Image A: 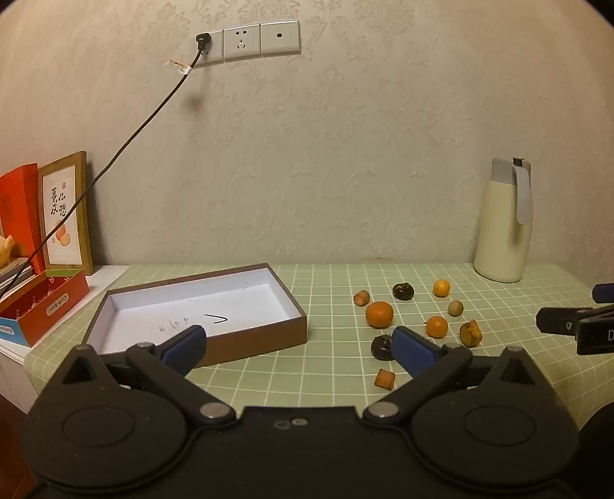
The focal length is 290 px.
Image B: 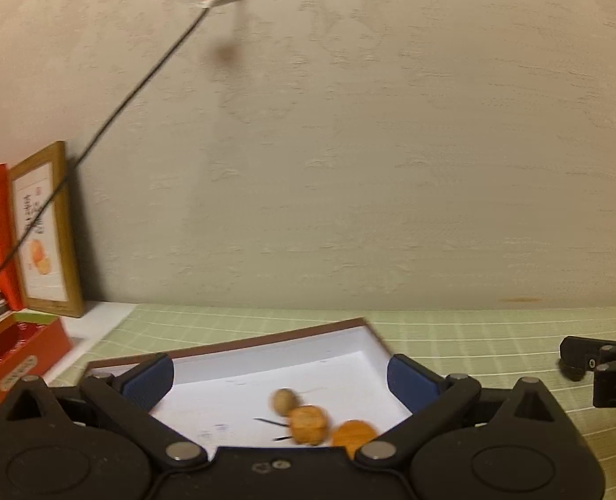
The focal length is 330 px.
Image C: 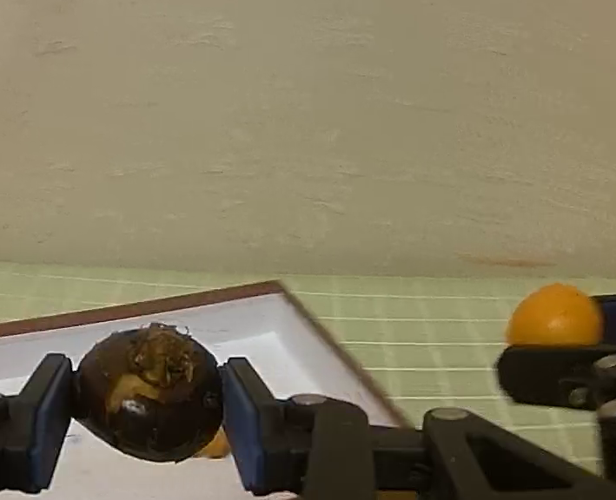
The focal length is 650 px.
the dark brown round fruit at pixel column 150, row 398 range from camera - 136 millimetres
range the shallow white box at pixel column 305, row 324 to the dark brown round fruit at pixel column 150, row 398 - 321 millimetres
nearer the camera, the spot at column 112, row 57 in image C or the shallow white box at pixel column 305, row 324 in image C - The shallow white box at pixel column 305, row 324 in image C
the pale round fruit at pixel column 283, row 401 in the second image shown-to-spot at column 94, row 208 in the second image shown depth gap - 266 millimetres
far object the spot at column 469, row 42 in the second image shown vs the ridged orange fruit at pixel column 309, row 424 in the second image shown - The spot at column 469, row 42 in the second image shown
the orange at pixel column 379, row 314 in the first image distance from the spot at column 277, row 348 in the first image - 157 millimetres
